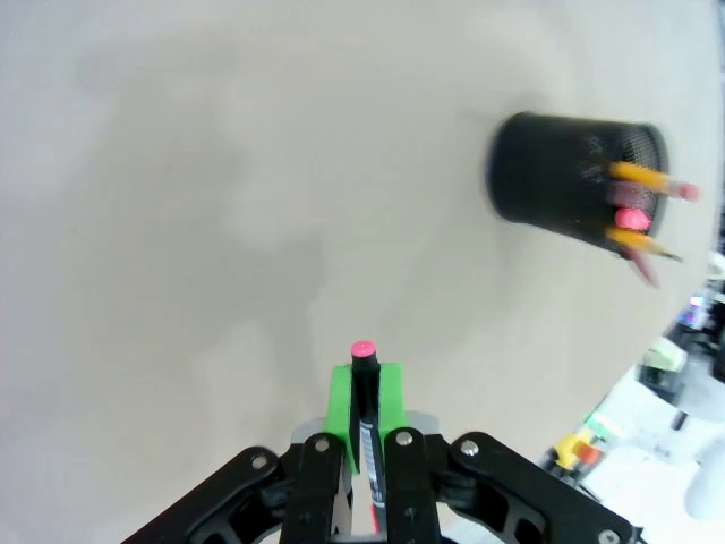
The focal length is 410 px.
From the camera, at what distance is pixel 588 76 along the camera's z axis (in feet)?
0.92

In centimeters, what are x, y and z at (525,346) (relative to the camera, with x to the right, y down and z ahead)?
(14.2, 5.9, 34.7)

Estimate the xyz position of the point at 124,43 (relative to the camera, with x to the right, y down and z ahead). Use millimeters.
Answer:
(-111, -108, 143)

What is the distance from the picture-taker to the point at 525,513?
83 millimetres

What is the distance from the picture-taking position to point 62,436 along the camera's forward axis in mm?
183

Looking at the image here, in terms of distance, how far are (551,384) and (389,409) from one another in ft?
1.10

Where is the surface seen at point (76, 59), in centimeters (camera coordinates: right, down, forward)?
(-13.2, -10.0, 13.5)

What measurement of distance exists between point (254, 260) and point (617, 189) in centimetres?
19.2

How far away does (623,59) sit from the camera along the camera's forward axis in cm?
29.5

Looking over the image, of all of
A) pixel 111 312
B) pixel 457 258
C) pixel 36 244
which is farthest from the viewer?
pixel 457 258

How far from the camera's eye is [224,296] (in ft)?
0.69

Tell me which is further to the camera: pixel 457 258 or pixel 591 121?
pixel 457 258

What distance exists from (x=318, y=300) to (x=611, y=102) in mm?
311

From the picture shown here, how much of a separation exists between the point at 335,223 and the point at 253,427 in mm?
137

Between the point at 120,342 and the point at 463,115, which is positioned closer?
the point at 120,342

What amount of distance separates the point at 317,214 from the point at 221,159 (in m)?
0.06

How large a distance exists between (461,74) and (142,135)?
0.605ft

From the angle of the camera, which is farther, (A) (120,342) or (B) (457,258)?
(B) (457,258)

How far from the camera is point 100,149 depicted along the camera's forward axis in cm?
15.6

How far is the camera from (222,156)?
7.29 inches

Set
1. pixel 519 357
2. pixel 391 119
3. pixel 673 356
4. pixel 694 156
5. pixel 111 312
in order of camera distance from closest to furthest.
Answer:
pixel 111 312 < pixel 391 119 < pixel 519 357 < pixel 694 156 < pixel 673 356

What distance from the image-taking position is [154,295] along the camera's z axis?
0.626ft

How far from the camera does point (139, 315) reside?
0.19 m
